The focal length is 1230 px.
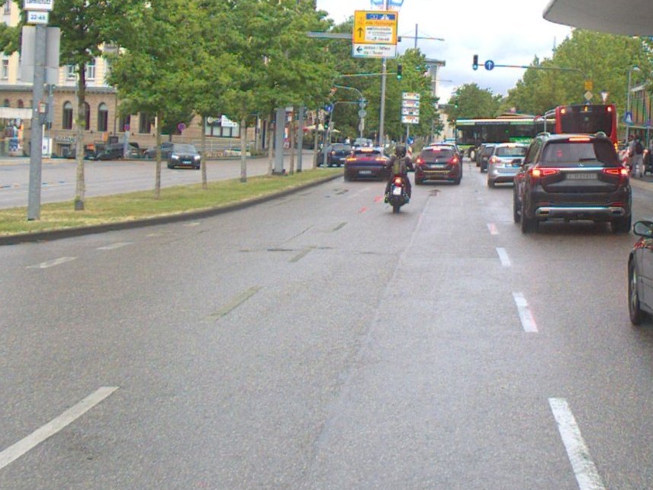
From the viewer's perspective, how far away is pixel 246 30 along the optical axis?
146 feet

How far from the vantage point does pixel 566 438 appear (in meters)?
7.01

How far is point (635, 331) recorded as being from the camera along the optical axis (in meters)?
11.0

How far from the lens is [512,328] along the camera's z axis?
1120cm

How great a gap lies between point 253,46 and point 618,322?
110 feet

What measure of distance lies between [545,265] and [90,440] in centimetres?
1092

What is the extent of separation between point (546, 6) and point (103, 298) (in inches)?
1999

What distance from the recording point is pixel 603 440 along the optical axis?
274 inches

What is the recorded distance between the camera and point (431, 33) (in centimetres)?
5203

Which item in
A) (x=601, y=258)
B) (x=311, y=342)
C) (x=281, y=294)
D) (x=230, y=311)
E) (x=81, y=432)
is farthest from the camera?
(x=601, y=258)

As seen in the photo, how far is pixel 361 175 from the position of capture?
166 ft

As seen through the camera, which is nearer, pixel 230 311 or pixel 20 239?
pixel 230 311

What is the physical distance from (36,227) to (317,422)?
1589cm

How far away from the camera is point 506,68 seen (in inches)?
2809

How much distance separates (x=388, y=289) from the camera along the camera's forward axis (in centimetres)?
1440

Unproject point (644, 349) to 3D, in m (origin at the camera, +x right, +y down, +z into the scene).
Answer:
(2.60, 0.82, 10.03)

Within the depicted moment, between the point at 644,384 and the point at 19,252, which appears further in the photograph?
the point at 19,252

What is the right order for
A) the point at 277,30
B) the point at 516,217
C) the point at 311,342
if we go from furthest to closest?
the point at 277,30
the point at 516,217
the point at 311,342

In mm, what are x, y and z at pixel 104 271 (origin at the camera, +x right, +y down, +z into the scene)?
(-2848, 313, 16033)

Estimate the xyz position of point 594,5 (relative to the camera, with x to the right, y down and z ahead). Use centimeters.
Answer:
(1200, -1020, 5416)

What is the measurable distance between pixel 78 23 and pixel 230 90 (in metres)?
12.5

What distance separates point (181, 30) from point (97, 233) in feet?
34.7

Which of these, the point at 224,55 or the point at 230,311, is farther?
the point at 224,55
